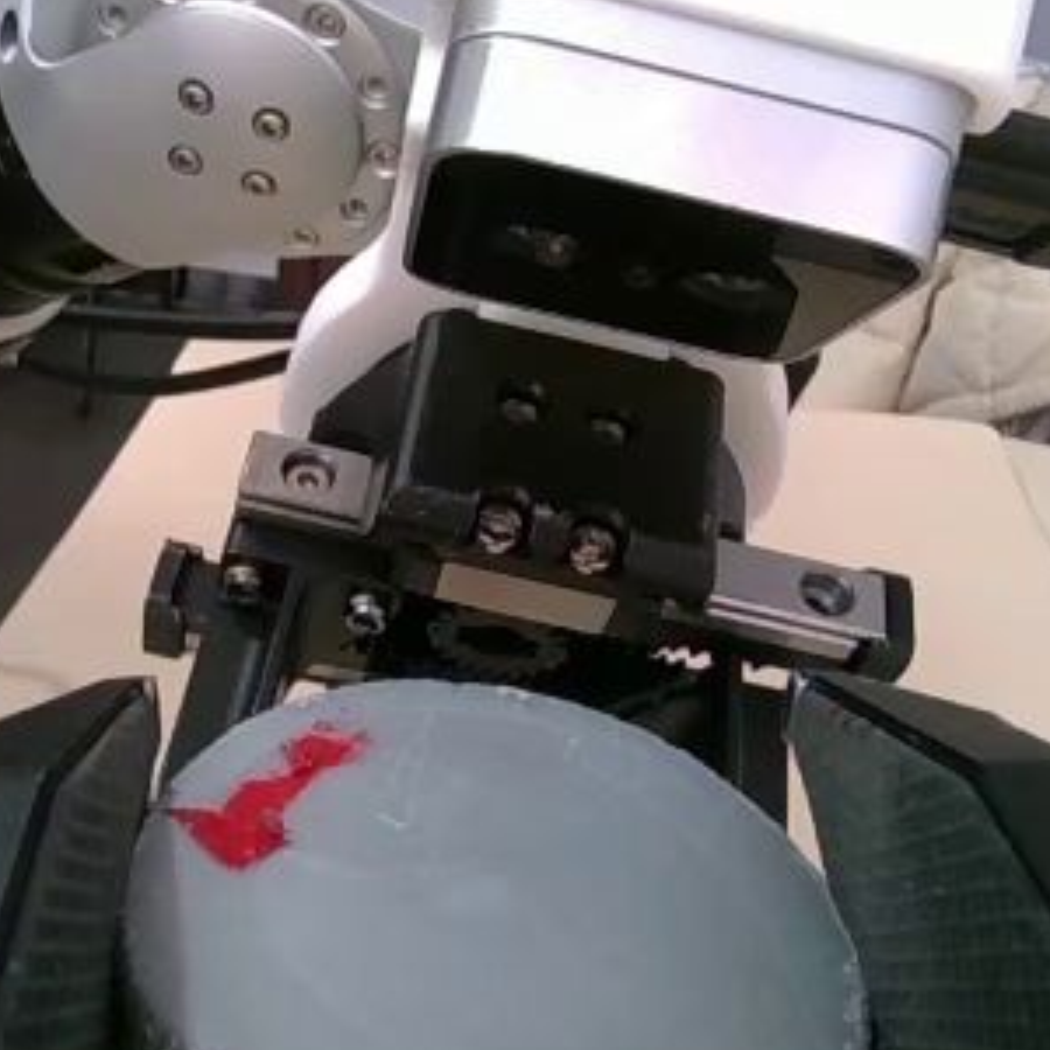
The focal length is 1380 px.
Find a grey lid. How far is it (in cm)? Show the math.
Location: (467, 985)
Endpoints: (134, 1009), (859, 1009)
Size in the image = 859 - 134 = 725 px
Real size ≈ 4.4 cm
Distance from the camera = focal length · real size / size in the image = 1380 · 4.4 / 725 = 8.4 cm
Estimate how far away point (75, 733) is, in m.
0.08
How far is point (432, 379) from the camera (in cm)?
14.7
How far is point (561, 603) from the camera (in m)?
0.15
